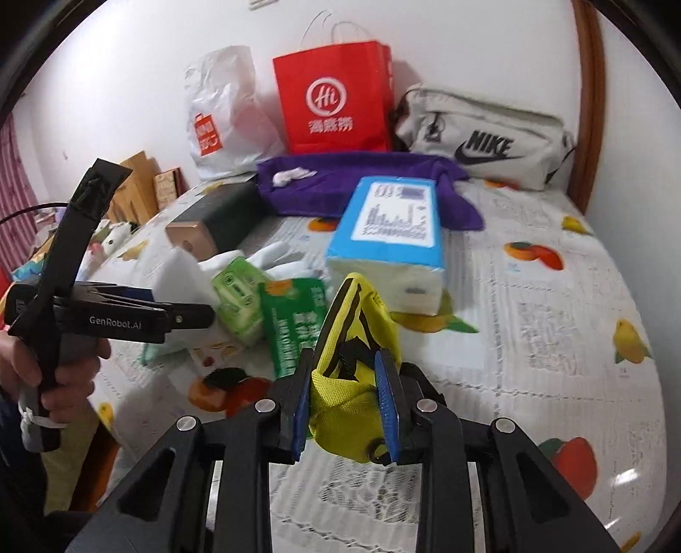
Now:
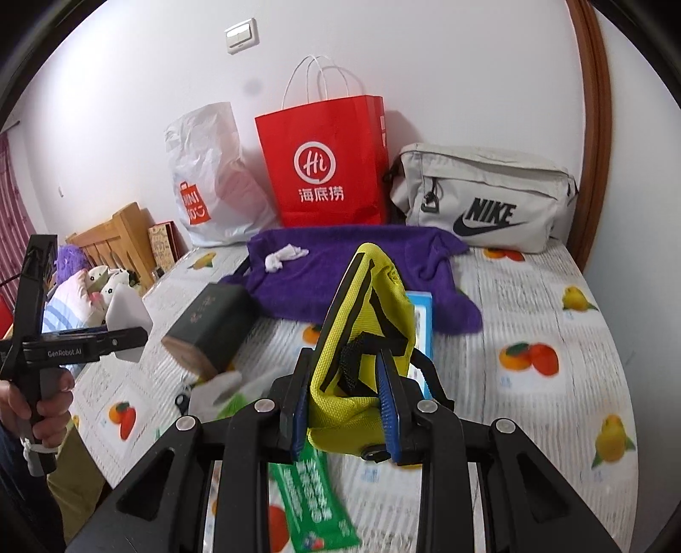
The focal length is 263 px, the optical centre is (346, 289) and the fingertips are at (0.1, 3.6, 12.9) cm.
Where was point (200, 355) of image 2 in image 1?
[204, 233]
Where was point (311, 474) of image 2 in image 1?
[309, 325]
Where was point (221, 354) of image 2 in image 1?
[225, 240]
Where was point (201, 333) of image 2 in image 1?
[208, 213]
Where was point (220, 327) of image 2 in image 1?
[226, 218]
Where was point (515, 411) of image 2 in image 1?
[525, 292]
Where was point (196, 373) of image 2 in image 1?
[198, 254]
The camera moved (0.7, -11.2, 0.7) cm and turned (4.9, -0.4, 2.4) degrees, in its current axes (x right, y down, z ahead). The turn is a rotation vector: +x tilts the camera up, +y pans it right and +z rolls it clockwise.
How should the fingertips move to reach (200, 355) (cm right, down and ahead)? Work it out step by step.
Match in image 1: (204, 233)
Lens distortion: too large to triangulate
Depth by eye ≈ 26.0 cm
Right of the camera ≈ -16.7 cm
Down from the camera ≈ 7.6 cm
From the fingertips = (right, down, depth) - fingertips = (-16.7, 7.6, 26.0) - (0.1, 3.6, 12.9) = (-16.8, 4.0, 13.1) cm
Between the fingers? no
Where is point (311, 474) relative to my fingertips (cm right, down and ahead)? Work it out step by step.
Match in image 1: (309, 325)
Lens distortion: too large to triangulate
Depth by eye ≈ 18.3 cm
Right of the camera ≈ -3.0 cm
Down from the camera ≈ 15.8 cm
From the fingertips = (right, down, depth) - fingertips = (-3.0, 15.8, 18.3) - (0.1, 3.6, 12.9) = (-3.1, 12.2, 5.4) cm
Between the fingers? no
